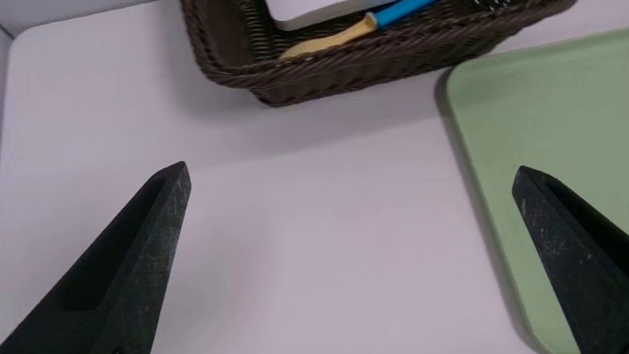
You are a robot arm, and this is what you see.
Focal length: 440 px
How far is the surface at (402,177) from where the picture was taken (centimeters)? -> 38.2
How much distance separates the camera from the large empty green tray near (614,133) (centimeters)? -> 37.9
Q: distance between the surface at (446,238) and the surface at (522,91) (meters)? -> 0.160
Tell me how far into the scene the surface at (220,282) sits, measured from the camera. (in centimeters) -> 35.8
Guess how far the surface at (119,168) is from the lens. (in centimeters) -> 41.0
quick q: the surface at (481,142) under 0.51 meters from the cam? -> yes
